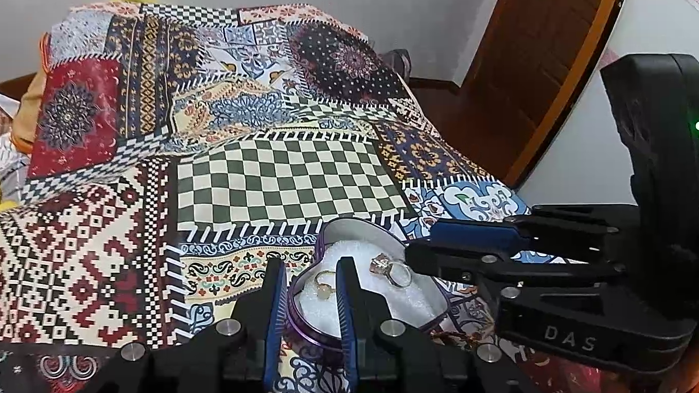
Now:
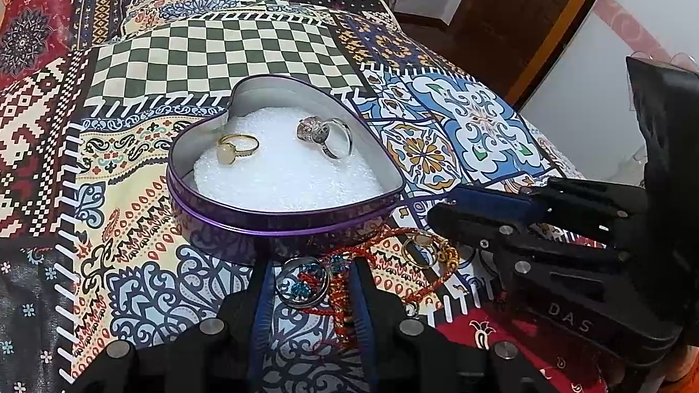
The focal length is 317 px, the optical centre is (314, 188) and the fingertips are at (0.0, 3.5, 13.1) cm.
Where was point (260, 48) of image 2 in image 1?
[321, 172]
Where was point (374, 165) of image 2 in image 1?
[427, 292]
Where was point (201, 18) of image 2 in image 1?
[265, 137]
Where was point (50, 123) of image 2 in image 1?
[142, 239]
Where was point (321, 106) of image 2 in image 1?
[381, 240]
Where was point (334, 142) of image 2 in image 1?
[397, 275]
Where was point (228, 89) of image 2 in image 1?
[303, 219]
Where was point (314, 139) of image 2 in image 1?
[383, 273]
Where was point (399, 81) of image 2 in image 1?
[433, 195]
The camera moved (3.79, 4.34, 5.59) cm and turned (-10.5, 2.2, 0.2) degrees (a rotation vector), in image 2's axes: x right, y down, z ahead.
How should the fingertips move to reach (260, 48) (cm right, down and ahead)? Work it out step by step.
Same point in image 1: (321, 172)
Lens distortion: too large to triangulate
Depth: about 23.1 cm
Right of the camera: about -4.2 cm
Down from the camera: about -11.0 cm
Offset = (right, down, depth) - fingertips = (-4.2, -11.0, 23.1) - (0.0, 3.5, 13.1) = (-4.2, -14.5, 10.0) cm
Between the fingers? no
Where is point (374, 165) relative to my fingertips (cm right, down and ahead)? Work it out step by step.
Same point in image 1: (427, 292)
Lens distortion: too large to triangulate
Depth: about 14.5 cm
Right of the camera = (x - centre x) * depth / focal length = (374 - 314) * 14.5 / 317 = 2.7 cm
Down from the camera = (y - centre y) * depth / focal length = (165 - 188) * 14.5 / 317 = -1.1 cm
Offset = (right, down, depth) - fingertips = (2.7, -1.1, 14.5) - (0.0, 3.5, 13.1) = (2.7, -4.6, 1.4) cm
Between the fingers? no
